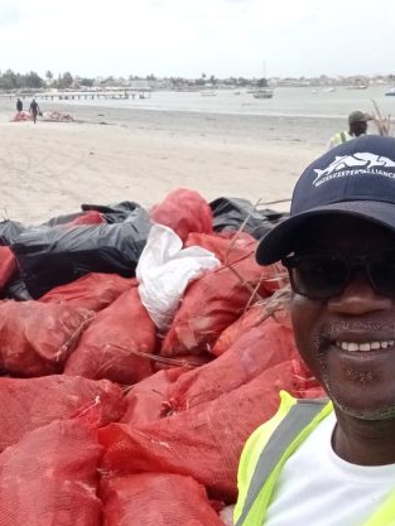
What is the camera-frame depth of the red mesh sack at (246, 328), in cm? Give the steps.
Edges: (211, 348), (289, 318)
Actual size parallel to the image plane ≈ 33.9 cm
Size in pixels = √((289 − 211)² + (348 − 318)²) = 84 px
Focal length ≈ 710 px
Distance = focal length × actual size ÷ size in pixels = 710 × 33.9 ÷ 84 = 286.5 cm
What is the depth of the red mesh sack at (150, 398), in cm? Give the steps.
Edges: (120, 421), (189, 371)
Actual size parallel to the image plane ≈ 32.2 cm
Size in pixels = √((189 − 120)² + (421 − 371)²) = 85 px
Distance = focal length × actual size ÷ size in pixels = 710 × 32.2 ÷ 85 = 269.0 cm
